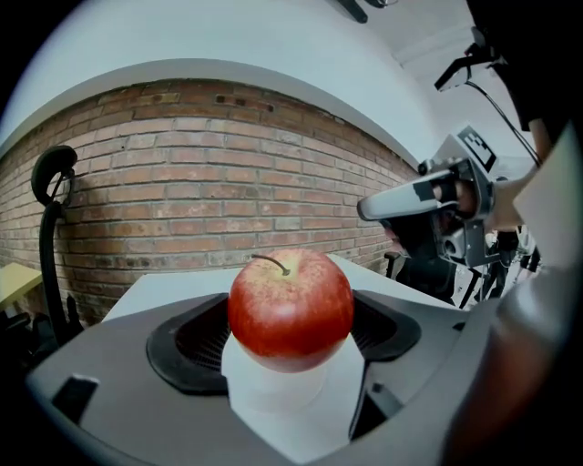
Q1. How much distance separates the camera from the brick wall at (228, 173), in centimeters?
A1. 41.3cm

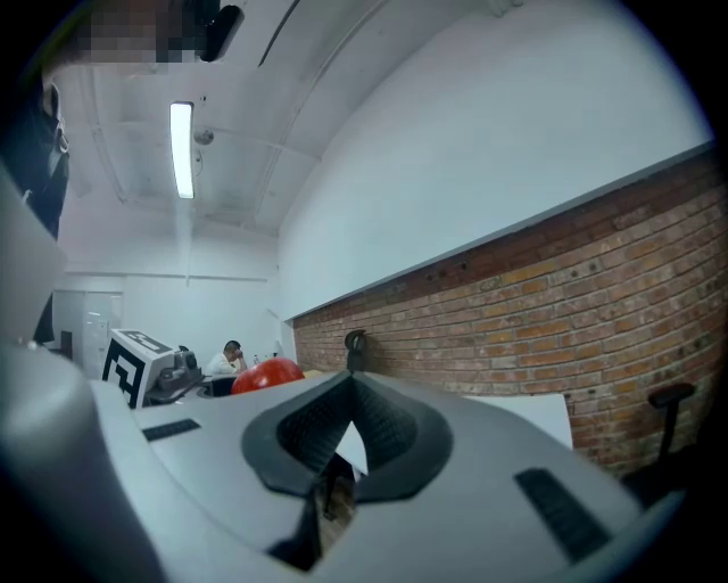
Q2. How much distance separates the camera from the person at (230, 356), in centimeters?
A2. 159.3cm

